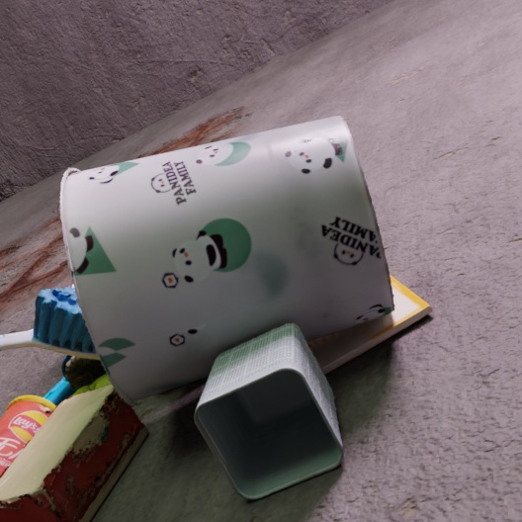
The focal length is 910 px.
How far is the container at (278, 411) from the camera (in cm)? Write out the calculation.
Endpoints: (235, 346), (299, 483)
True span ≈ 12.0 cm
Span in pixels = √((299 - 235)² + (483 - 346)²) = 151 px
Distance from the camera = focal length × true span / span in pixels = 910 × 12.0 / 151 = 72.3 cm
